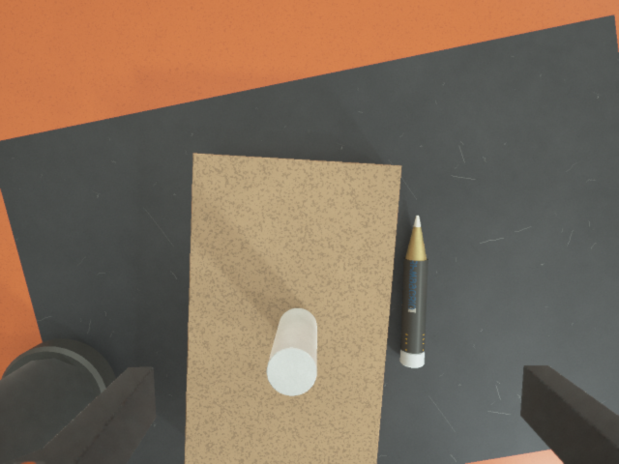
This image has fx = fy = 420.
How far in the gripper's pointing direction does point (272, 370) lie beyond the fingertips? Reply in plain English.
Roughly 10 centimetres.
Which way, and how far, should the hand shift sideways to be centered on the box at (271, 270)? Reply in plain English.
Roughly 3 centimetres left.
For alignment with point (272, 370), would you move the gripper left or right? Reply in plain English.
Left!
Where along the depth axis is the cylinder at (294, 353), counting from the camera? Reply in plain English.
I'd estimate 22 centimetres.
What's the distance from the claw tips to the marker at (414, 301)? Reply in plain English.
22 centimetres away.
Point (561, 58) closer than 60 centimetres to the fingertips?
yes
